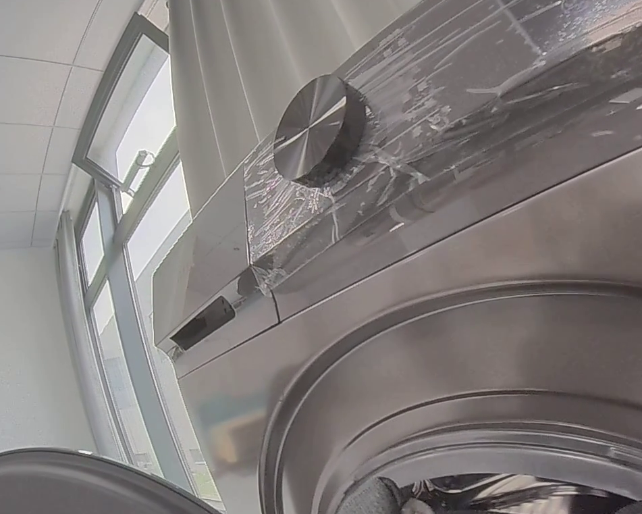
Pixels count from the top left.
The surface at (356, 244) and the surface at (618, 369): which is further from the camera?
The surface at (356, 244).

Which of these is closer to the viewer: the surface at (146, 395) or the surface at (571, 174)?
The surface at (571, 174).

How far does the surface at (366, 27) lie from the point of view of this shot? Roughly is fine.
Around 79 centimetres.

Distance from the surface at (618, 369) to the surface at (366, 27)? Roughly is fine.
Around 92 centimetres.

Please tell me the depth of the surface at (364, 161) as seen from the camera. Roughly is fine.
Around 16 centimetres.

What's the as-the-crow-flies distance from the surface at (356, 244) to the surface at (507, 444)? Roughly is fine.
Around 12 centimetres.

depth from camera for the surface at (507, 444)
Roughly is fine.
Around 13 centimetres.

